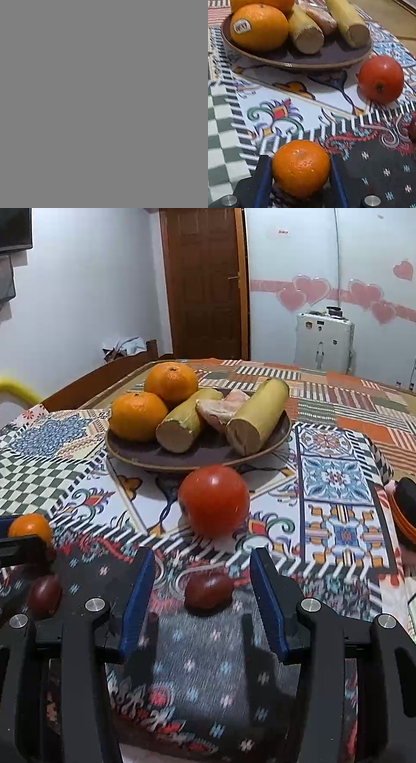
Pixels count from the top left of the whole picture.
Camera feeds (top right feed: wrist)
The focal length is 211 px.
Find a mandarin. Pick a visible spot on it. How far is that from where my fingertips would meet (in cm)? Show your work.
Where the fingertips would meet: pixel (301, 162), depth: about 13.1 cm
Mandarin: pixel (300, 168), depth: about 10.8 cm
Forward = object depth - fingertip depth = 10.8 - 13.1 = -2.3 cm
Right of the fingertips: about 0.0 cm
Down from the fingertips: about -0.3 cm
Distance = sqrt(forward^2 + right^2 + down^2) = sqrt((-2.3)^2 + 0.0^2 + (-0.3)^2) = 2.3 cm
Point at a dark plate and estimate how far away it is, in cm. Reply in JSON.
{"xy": [336, 56], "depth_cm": 23.8}
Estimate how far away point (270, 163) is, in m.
0.11
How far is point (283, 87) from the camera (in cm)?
20.4
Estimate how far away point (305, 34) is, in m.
0.21
